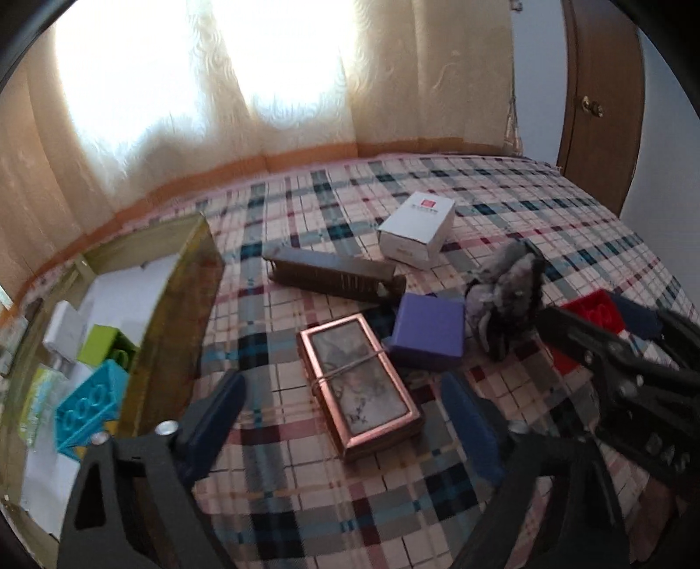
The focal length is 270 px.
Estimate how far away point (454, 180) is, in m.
0.31
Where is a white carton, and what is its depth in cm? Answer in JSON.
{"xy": [414, 233], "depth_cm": 18.5}
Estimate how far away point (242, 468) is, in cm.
10.6
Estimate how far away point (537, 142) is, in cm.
46.0
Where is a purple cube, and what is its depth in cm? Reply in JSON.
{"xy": [426, 338], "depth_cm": 13.2}
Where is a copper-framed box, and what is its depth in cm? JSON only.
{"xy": [370, 412], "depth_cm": 11.1}
